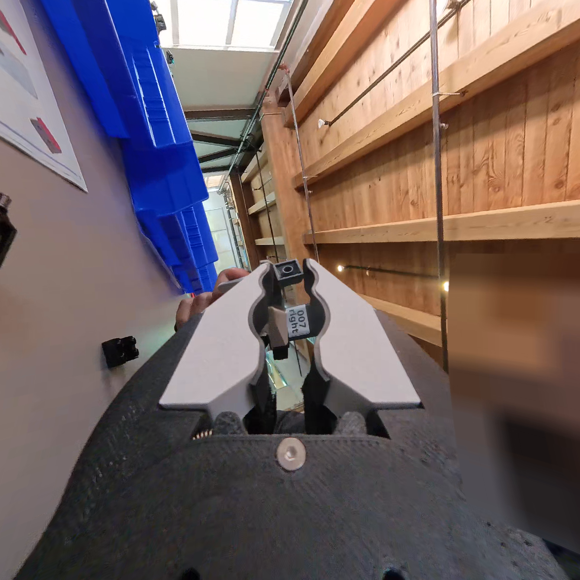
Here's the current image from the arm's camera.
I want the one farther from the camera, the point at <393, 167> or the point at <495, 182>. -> The point at <393, 167>
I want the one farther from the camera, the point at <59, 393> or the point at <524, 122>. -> The point at <524, 122>
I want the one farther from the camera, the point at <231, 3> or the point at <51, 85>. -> The point at <231, 3>
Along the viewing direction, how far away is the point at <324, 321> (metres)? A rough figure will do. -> 0.1 m
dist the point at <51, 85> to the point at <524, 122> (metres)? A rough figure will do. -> 2.9 m
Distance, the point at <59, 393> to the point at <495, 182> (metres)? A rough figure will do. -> 3.0 m
